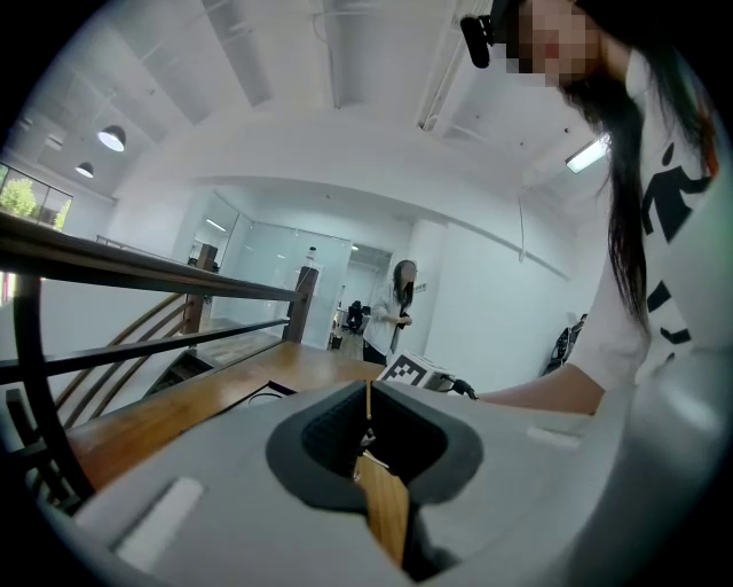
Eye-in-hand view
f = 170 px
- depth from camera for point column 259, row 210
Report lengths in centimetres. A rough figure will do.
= 328
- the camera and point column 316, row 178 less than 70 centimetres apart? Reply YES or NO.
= NO
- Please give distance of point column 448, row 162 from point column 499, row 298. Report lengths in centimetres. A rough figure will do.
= 170
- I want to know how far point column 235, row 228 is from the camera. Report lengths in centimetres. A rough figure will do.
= 304
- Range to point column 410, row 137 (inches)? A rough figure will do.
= 66
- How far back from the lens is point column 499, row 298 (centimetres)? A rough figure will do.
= 162
